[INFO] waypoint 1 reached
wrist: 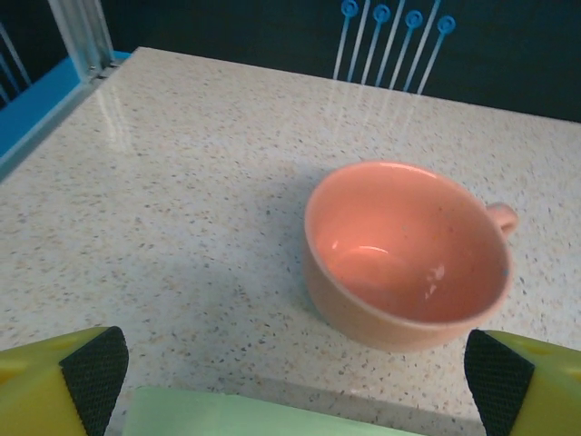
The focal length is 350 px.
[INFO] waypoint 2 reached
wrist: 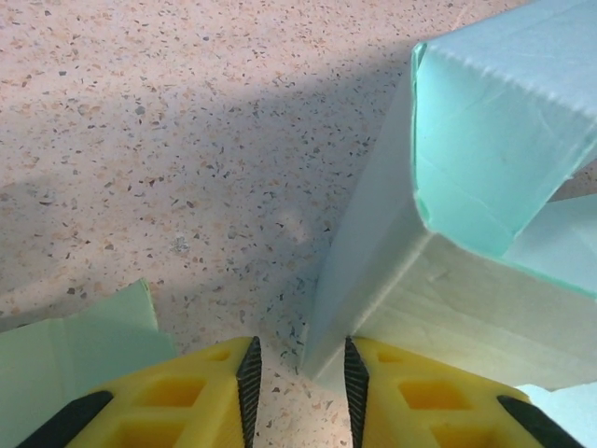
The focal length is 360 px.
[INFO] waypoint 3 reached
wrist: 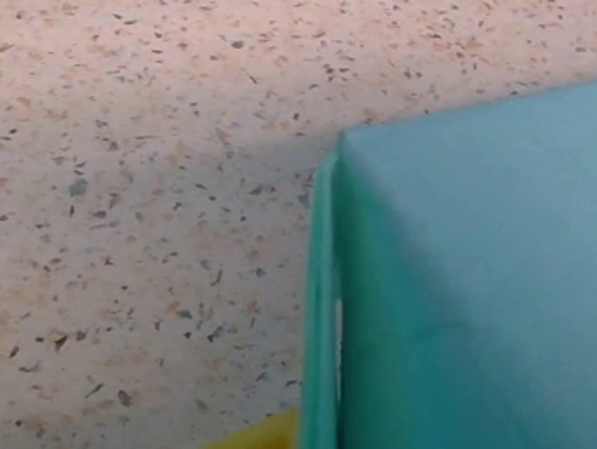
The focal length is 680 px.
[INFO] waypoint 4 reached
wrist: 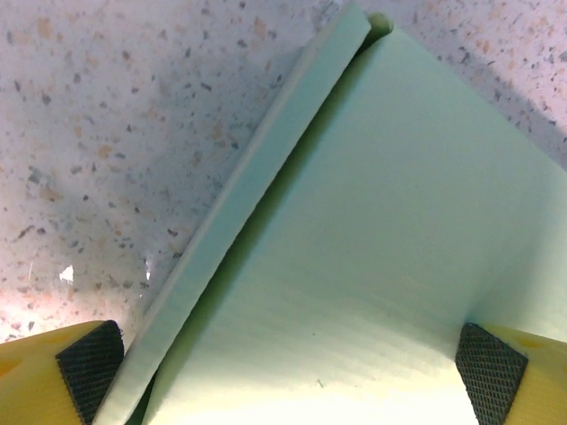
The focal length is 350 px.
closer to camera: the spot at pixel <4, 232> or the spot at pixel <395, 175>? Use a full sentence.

Looking at the spot at pixel <4, 232> and the spot at pixel <395, 175>, what sits nearer the lens is the spot at pixel <395, 175>.

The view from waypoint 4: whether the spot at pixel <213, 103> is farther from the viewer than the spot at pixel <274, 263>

Yes

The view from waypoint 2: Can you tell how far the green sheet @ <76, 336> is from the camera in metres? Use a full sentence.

From where the picture was taken, the green sheet @ <76, 336> is about 0.118 m away.

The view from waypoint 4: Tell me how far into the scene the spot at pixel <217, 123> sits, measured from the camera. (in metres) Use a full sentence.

The z-distance from the camera to the spot at pixel <217, 123> is 0.099 m.

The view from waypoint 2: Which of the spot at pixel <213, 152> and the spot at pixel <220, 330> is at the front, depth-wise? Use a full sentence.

Comparing how far the spot at pixel <213, 152> and the spot at pixel <220, 330> are from the camera, the nearer is the spot at pixel <220, 330>.

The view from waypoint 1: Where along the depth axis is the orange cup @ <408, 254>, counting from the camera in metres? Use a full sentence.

The range from the camera to the orange cup @ <408, 254> is 0.251 m.

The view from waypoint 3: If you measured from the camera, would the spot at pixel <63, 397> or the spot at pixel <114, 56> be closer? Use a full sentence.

Comparing how far the spot at pixel <63, 397> and the spot at pixel <114, 56> are from the camera, the nearer is the spot at pixel <63, 397>.

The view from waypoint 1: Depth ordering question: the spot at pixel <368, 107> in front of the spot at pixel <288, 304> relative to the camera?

No

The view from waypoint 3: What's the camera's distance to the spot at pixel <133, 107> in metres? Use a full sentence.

The spot at pixel <133, 107> is at a depth of 0.181 m.

